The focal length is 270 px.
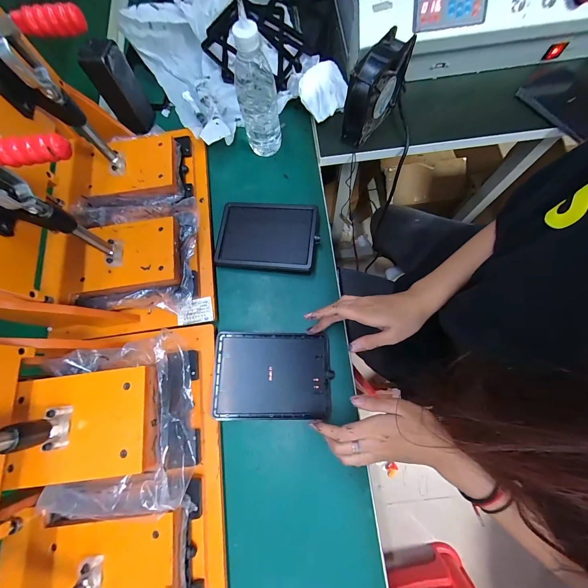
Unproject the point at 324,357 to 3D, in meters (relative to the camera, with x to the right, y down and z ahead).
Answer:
(0.045, 0.095, 0.397)

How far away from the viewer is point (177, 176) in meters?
0.44

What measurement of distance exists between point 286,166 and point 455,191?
100.6 cm

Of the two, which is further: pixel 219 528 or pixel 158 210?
pixel 158 210

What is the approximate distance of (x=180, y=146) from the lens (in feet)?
1.55

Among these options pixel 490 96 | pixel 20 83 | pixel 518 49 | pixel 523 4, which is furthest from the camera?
pixel 490 96

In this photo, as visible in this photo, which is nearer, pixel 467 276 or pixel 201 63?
pixel 467 276

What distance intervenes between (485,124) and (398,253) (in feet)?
1.09

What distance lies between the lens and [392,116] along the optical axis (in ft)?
1.62

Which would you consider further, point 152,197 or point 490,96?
point 490,96

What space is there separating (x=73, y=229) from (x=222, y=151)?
284mm

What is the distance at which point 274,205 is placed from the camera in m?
0.46

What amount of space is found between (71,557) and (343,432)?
0.33 metres

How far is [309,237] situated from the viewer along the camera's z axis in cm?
43.3

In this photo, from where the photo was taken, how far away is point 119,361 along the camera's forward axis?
32.9cm

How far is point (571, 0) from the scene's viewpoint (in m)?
0.41

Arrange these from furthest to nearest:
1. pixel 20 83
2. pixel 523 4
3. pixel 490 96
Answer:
1. pixel 490 96
2. pixel 523 4
3. pixel 20 83

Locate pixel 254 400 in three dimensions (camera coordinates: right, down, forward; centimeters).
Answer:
(-5.5, 14.9, 37.1)

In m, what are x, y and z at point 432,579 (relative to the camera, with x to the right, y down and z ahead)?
(0.419, 0.867, 0.807)

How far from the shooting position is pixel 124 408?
0.28m

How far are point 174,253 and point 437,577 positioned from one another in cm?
118.8

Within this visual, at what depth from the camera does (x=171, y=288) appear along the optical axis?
402 mm

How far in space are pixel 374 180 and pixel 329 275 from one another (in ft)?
2.76
